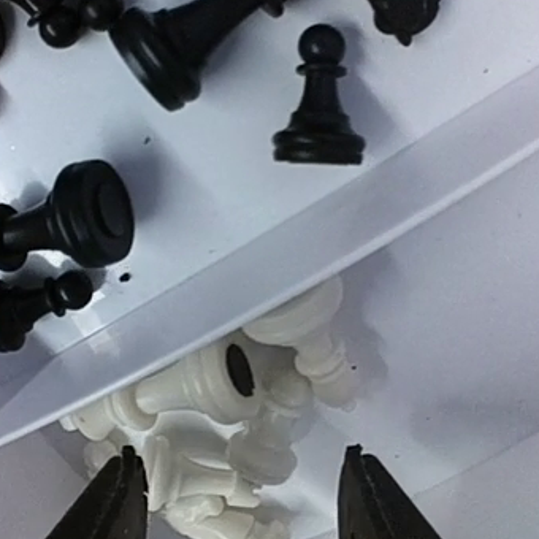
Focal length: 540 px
Question: how far to the white pawn near (260, 454) from the fingertips
Answer: Approx. 0.011m

